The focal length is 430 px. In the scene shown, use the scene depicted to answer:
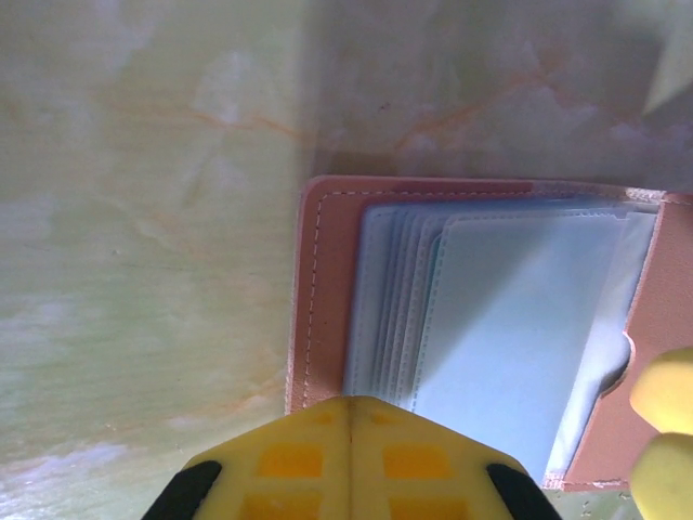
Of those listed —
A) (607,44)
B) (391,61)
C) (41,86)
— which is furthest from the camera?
(607,44)

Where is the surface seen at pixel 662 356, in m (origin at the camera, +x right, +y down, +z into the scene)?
(0.073, 0.023, 0.098)

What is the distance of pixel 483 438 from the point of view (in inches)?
4.34

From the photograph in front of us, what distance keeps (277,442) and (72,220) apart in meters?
0.049

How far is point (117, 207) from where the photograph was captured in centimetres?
7.0

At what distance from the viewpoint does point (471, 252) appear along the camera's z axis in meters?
0.087

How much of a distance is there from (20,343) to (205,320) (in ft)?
0.099

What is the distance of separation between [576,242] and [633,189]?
0.033 m

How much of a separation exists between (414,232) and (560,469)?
11.1 centimetres

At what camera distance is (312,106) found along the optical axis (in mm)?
77

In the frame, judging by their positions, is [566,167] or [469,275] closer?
[469,275]

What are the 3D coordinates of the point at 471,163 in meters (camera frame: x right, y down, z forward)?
(0.028, -0.022, 0.097)

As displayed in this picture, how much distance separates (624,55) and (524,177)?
0.039 m

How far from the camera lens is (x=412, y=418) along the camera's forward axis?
3.10 inches

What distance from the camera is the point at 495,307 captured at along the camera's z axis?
0.095 m

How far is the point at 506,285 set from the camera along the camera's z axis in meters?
0.093

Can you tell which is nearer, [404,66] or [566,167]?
[404,66]

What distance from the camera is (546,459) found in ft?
0.414

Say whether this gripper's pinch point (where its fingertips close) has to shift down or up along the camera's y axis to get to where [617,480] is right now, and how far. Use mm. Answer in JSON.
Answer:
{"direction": "down", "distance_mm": 47}

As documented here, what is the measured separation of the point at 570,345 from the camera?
11.0 centimetres

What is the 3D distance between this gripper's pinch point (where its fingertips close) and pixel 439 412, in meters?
0.022

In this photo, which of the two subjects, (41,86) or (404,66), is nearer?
(41,86)

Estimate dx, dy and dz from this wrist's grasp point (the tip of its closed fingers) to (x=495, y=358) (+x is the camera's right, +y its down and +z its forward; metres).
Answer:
(0.034, -0.007, 0.005)

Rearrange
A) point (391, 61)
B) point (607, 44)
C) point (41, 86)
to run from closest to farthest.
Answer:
point (41, 86) → point (391, 61) → point (607, 44)

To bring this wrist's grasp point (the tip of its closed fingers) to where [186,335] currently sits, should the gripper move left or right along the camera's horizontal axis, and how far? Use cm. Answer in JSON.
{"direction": "left", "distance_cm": 3.2}

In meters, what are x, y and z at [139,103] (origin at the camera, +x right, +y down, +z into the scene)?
(-0.032, -0.024, 0.066)
